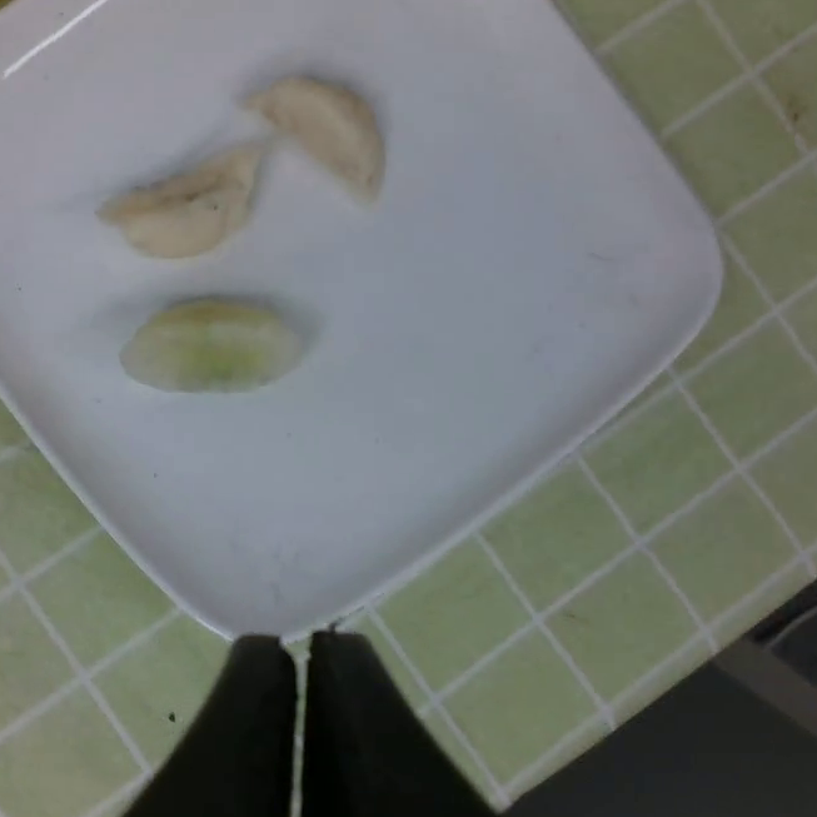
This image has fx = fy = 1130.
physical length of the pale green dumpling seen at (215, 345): 6 centimeters
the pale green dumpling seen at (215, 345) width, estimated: 3 centimeters
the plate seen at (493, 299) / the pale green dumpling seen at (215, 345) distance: 11 centimeters
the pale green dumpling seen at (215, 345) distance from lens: 38 centimeters
